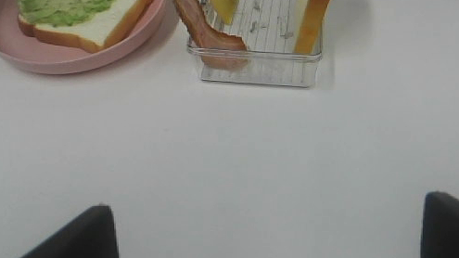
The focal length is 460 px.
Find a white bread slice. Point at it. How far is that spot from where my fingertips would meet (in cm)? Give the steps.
Where the fingertips would meet: at (263, 230), depth ≈ 12.0 cm
White bread slice: at (110, 25), depth ≈ 50.7 cm
Ahead = object depth - fingertip depth = 50.7 - 12.0 = 38.7 cm
Right of the fingertips ≈ -16.5 cm
Down from the fingertips ≈ -12.4 cm
Distance = sqrt(ahead^2 + right^2 + down^2) = sqrt(38.7^2 + (-16.5)^2 + (-12.4)^2) = 43.9 cm
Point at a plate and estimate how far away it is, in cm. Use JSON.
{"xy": [31, 55], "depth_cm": 50.9}
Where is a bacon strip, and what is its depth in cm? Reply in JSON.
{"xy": [205, 36], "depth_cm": 46.0}
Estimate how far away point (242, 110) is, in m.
0.461
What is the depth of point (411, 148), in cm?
43.0
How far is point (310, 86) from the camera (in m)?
0.480
